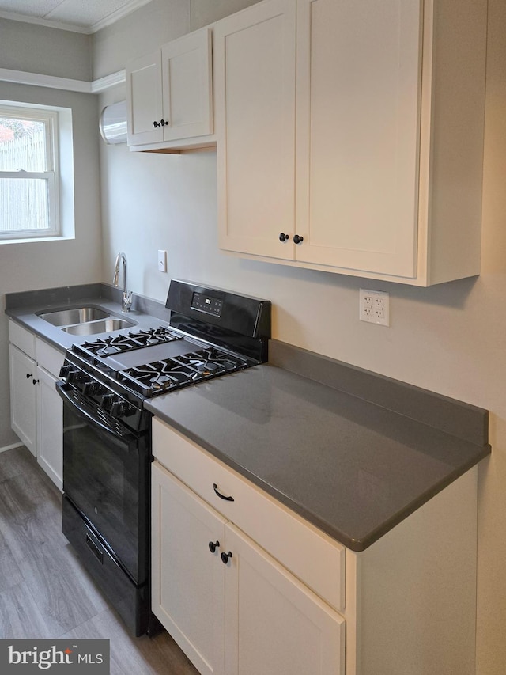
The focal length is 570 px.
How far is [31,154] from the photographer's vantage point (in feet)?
11.2

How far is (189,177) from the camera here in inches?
104

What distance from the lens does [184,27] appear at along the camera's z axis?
2.49 metres

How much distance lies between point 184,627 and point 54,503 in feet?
4.43

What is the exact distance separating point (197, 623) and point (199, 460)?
1.77 ft

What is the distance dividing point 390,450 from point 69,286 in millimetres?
2546

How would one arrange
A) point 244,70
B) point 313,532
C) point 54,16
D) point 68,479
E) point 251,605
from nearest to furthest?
point 313,532
point 251,605
point 244,70
point 68,479
point 54,16

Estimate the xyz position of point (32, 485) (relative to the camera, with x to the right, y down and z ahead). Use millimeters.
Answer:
(-1191, 799, 3068)

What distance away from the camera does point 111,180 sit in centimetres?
337

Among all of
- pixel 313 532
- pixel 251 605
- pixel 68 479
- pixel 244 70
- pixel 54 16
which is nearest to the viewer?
pixel 313 532

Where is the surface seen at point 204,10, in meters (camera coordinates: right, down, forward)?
(-0.20, -1.33, 2.32)

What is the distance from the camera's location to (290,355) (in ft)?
7.11

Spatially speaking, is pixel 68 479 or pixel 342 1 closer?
pixel 342 1

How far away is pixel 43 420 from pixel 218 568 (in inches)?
65.5

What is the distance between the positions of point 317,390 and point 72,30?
99.7 inches

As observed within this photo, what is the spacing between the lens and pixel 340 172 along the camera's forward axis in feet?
5.01

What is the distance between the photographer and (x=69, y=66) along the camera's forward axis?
10.5 feet

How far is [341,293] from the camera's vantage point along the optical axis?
6.34ft

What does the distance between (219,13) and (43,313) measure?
1.85 metres

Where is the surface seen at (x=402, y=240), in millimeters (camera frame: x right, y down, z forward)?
(365, -236, 1389)

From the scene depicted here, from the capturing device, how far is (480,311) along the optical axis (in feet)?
5.01

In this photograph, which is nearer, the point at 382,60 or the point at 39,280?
the point at 382,60

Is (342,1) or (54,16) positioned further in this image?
(54,16)
